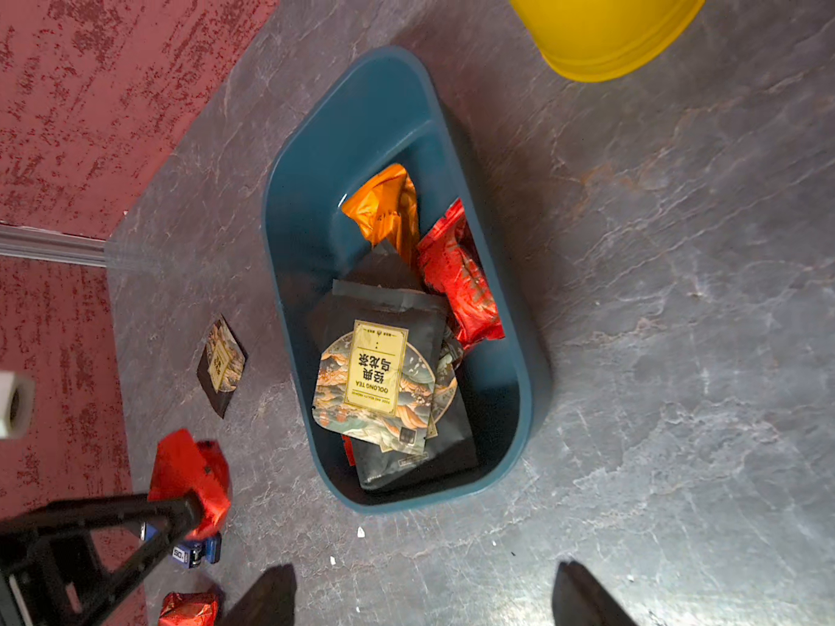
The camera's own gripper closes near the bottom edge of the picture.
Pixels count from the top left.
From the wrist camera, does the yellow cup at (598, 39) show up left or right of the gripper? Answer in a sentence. Relative to the end effector, the yellow cup at (598, 39) falls on the right.
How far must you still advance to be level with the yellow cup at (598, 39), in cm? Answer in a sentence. The along-axis distance from the fingertips to the yellow cup at (598, 39) works out to 17.5 cm.
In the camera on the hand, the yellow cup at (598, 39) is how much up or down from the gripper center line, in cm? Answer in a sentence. Looking through the wrist camera, the vertical separation between the gripper's forward line and the yellow cup at (598, 39) is 12.7 cm up.
